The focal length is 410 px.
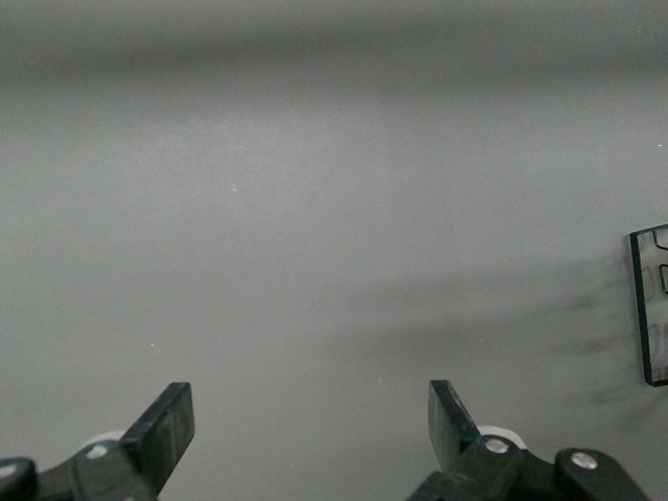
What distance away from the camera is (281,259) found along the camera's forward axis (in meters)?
0.558

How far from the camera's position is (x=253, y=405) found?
0.583 meters

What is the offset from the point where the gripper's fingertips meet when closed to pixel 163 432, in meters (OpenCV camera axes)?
(-0.044, -0.007, -0.038)

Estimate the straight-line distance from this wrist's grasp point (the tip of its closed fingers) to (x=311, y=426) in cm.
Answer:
46.3

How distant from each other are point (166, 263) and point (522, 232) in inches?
19.43

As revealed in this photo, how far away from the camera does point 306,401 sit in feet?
1.910

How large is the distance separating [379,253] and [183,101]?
1.085 ft

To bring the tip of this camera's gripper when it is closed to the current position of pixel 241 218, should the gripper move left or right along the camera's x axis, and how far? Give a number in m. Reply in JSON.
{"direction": "left", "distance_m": 0.120}

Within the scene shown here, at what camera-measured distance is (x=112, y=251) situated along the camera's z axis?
21.87 inches

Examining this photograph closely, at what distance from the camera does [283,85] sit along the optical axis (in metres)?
0.531

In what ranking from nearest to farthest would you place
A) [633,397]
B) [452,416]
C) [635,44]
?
[452,416], [635,44], [633,397]

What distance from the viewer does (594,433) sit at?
23.23 inches

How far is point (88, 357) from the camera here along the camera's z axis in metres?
0.573

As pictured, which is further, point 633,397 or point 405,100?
point 633,397

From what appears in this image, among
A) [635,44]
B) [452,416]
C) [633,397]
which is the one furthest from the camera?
[633,397]

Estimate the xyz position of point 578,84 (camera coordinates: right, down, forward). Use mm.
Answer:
(321, -227, 532)

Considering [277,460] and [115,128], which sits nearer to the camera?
[115,128]

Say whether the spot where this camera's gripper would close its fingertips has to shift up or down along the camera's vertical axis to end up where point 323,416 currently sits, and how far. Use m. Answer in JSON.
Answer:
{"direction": "down", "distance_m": 0.173}

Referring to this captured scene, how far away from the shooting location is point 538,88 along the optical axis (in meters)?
0.533

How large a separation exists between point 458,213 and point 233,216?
0.307m

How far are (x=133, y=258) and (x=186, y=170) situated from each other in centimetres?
14.3

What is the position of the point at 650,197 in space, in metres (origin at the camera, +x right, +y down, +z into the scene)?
(0.431, -0.079, 0.551)

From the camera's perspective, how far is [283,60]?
1.728 ft

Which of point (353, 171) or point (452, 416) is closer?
point (452, 416)

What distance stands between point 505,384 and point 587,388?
0.394 ft

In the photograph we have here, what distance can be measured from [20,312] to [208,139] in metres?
0.363

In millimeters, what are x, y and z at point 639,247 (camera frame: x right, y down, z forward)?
(420, -10, 558)
